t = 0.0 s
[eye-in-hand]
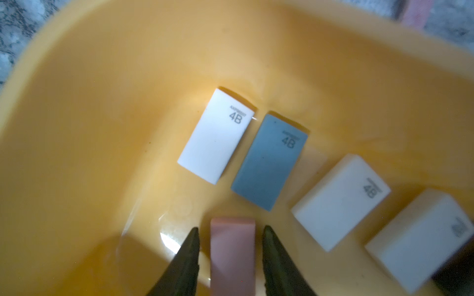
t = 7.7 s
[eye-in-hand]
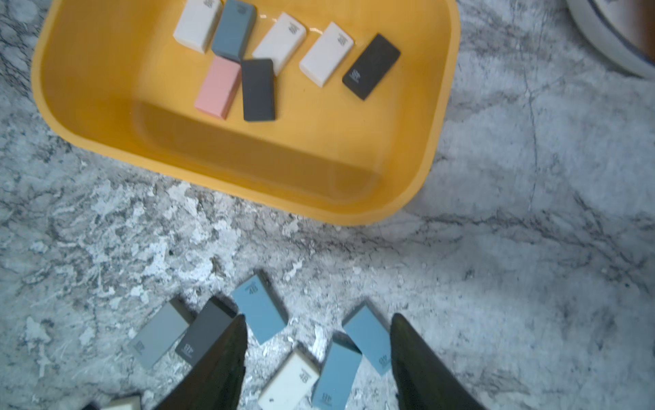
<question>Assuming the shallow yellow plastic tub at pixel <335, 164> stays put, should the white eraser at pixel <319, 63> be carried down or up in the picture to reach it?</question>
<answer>down</answer>
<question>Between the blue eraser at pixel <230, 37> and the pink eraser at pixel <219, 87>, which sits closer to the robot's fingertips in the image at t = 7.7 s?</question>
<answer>pink eraser</answer>
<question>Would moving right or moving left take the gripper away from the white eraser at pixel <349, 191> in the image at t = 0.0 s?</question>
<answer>left</answer>
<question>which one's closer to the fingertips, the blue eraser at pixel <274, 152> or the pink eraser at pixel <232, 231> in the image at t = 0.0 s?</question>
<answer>pink eraser</answer>
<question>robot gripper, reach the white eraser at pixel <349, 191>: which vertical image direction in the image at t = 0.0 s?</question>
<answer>up</answer>
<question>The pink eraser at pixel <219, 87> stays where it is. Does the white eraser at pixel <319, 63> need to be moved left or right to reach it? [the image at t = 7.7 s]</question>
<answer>left</answer>
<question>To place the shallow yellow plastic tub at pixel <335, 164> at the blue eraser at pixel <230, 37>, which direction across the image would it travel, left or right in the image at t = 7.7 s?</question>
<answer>left</answer>
